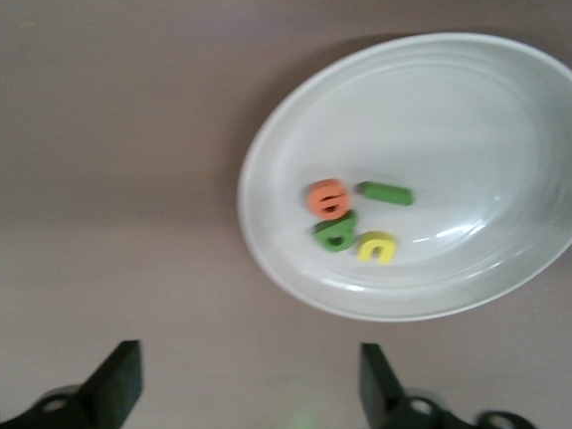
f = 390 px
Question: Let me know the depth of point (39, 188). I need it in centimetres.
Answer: About 25.7 centimeters.

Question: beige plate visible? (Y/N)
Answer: Y

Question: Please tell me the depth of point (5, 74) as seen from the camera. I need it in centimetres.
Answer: Around 20.9 centimeters.

